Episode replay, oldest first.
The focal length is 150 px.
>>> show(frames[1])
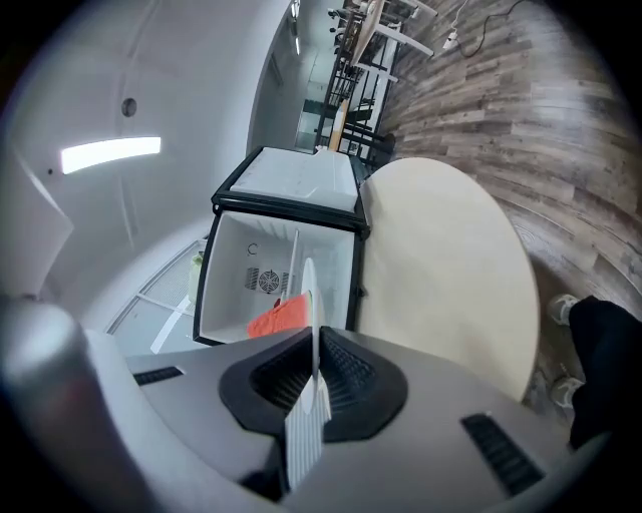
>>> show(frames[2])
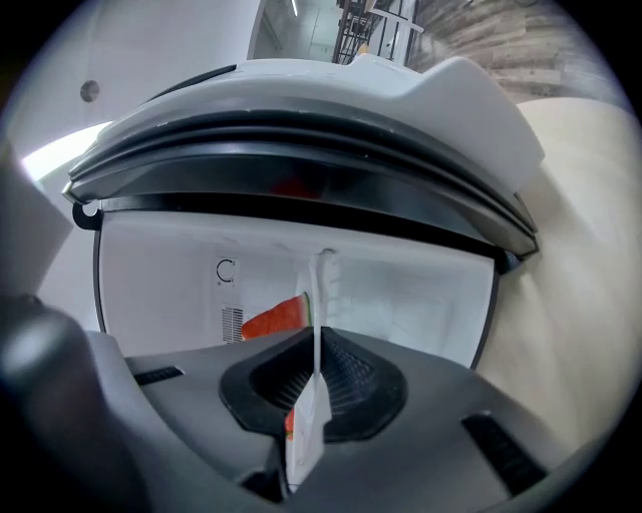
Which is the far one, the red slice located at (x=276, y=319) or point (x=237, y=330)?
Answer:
point (x=237, y=330)
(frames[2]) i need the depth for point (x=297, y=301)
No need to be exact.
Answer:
133 millimeters
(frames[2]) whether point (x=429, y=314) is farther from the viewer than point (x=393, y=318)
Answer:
no
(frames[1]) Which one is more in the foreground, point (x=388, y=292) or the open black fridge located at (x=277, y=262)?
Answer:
point (x=388, y=292)
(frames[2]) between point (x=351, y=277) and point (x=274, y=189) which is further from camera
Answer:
point (x=351, y=277)
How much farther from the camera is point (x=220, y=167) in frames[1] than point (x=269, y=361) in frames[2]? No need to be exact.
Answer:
2100 millimeters
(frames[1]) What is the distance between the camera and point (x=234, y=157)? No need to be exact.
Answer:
2125 millimeters
